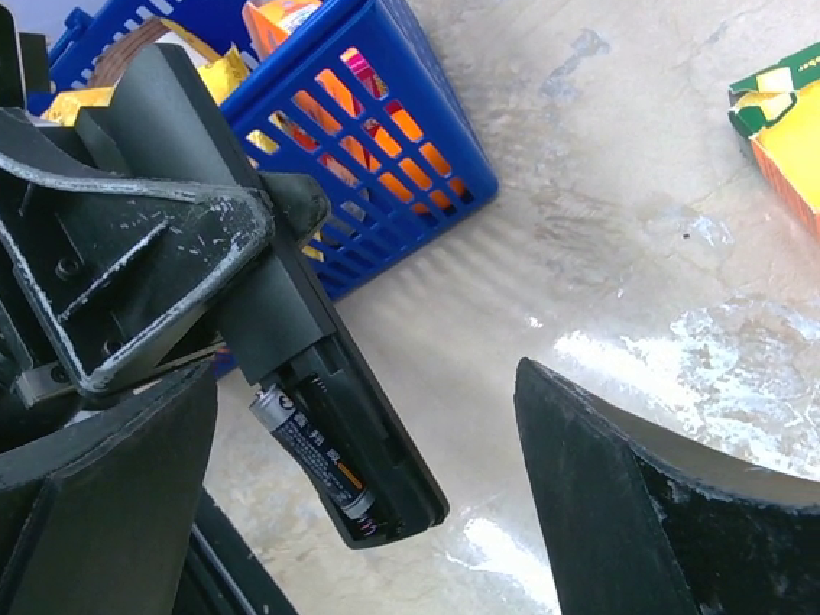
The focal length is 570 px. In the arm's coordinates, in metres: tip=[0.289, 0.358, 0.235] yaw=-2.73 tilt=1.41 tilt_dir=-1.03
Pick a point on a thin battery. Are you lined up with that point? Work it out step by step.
Thin battery: at (278, 413)
Spot straight below the gripper: (363, 373)
Error right in the picture ≈ -0.023 m
Error up in the picture ≈ -0.007 m
Picture right, in the arm's axes = (cos(yaw), sin(yaw)) = (cos(-2.73), sin(-2.73)) = (-0.916, -0.400)
Picture up, in the arm's axes = (-sin(yaw), cos(yaw)) = (0.400, -0.916)
Move = error right · picture right + error up · picture up = -0.023 · (-0.916, -0.400) + (-0.007) · (0.400, -0.916) = (0.018, 0.016) m
New position = tip + move = (0.289, 0.358) + (0.018, 0.016) = (0.307, 0.374) m
Distance to move = √(0.018² + 0.016²) = 0.024 m
Lined up (within 0.02 m)? 0.024 ≥ 0.02, so no
